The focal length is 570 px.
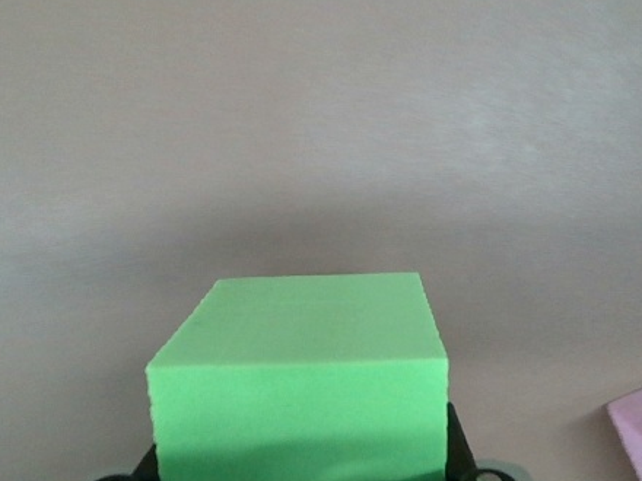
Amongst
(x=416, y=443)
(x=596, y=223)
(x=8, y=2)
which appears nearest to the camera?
(x=416, y=443)

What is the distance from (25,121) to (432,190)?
187 mm

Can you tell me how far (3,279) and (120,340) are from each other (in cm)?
6.2

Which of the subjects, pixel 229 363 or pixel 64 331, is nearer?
pixel 229 363

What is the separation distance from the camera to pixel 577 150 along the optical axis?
0.771ft

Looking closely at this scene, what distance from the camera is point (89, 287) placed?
26.7 cm

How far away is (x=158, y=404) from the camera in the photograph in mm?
118

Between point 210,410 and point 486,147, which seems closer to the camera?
point 210,410

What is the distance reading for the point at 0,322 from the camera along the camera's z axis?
273mm

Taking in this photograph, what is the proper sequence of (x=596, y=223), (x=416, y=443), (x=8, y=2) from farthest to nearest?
1. (x=8, y=2)
2. (x=596, y=223)
3. (x=416, y=443)

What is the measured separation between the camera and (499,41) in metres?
0.234

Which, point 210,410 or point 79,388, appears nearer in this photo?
point 210,410

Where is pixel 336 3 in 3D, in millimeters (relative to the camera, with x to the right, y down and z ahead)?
(7, -103, 241)

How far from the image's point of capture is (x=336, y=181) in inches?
9.79

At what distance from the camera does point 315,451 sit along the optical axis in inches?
4.57

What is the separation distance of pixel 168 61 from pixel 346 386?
19.0 centimetres

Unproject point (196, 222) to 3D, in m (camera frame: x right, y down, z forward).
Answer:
(-0.056, -0.008, 0.258)

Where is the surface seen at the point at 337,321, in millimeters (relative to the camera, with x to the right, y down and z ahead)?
(4, 20, 138)

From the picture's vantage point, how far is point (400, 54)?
0.787ft

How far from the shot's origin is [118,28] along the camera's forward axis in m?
0.253

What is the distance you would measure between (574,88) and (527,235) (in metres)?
0.066

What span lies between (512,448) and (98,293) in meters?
0.201

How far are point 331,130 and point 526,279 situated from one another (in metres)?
0.107
